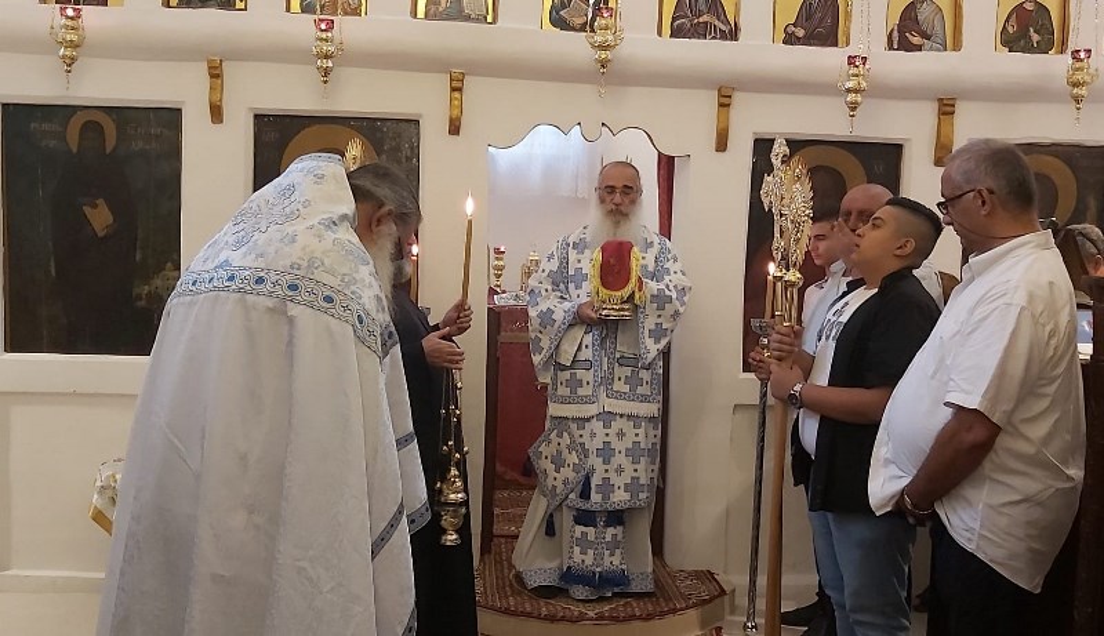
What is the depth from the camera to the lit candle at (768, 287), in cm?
378.1
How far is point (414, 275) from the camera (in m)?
4.60
